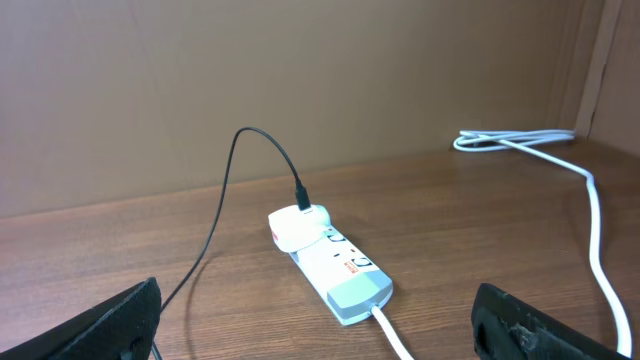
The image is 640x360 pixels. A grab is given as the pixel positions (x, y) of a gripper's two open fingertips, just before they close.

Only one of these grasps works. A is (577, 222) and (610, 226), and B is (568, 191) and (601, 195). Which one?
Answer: A

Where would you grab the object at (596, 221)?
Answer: [[578, 210], [607, 215]]

